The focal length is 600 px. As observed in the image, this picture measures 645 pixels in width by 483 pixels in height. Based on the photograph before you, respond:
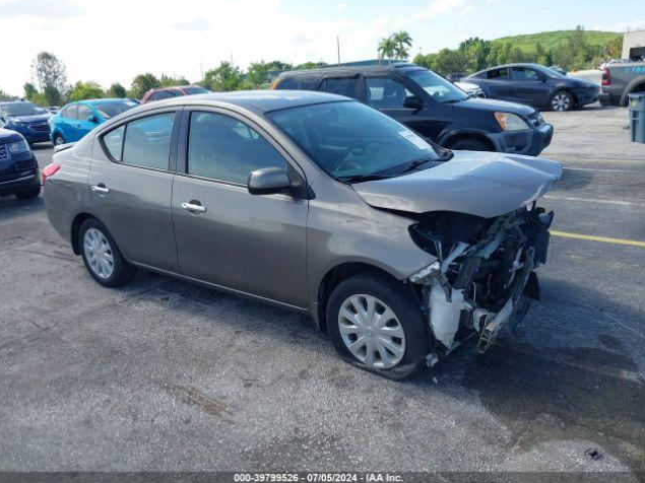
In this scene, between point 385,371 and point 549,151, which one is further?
point 549,151

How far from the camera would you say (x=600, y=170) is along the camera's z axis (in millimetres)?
9449

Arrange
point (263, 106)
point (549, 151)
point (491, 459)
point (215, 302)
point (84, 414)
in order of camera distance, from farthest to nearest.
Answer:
point (549, 151), point (215, 302), point (263, 106), point (84, 414), point (491, 459)

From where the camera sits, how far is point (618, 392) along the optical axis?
3416 millimetres

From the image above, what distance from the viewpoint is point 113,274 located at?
535cm

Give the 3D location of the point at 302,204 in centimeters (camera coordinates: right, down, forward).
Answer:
(-13, -23, 380)

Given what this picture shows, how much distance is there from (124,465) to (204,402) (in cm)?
63

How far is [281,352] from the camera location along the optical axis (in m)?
4.12

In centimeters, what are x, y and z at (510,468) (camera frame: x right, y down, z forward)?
(90, 108, 286)

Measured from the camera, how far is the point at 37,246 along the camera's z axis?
23.7ft

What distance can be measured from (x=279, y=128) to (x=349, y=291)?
1221mm

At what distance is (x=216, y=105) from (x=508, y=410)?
2848 mm

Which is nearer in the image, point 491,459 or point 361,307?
point 491,459

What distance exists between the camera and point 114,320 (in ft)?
15.8

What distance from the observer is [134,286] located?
5530 mm

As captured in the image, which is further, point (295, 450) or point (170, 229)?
point (170, 229)

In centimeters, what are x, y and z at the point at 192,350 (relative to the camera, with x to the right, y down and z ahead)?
(-92, 77, 423)

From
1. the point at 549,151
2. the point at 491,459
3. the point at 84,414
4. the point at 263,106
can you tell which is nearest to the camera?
the point at 491,459

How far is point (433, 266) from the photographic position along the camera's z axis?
3280mm

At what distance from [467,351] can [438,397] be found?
0.61 metres

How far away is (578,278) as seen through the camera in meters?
5.10

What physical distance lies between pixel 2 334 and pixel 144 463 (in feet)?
7.57

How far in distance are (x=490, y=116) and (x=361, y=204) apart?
5.52 m
